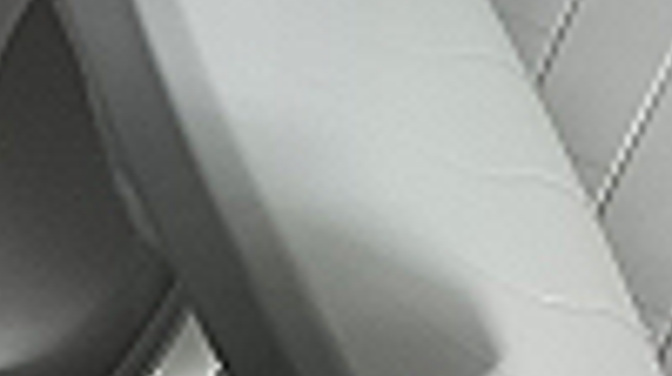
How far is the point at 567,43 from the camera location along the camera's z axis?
447mm

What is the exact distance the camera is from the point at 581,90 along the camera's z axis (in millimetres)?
439

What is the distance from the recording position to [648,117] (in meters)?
0.42

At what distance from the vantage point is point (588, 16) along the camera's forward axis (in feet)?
1.45

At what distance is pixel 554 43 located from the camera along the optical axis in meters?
0.45

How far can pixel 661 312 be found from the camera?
1.386 feet

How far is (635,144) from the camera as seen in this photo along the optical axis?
1.400 feet

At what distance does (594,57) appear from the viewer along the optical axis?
0.44m
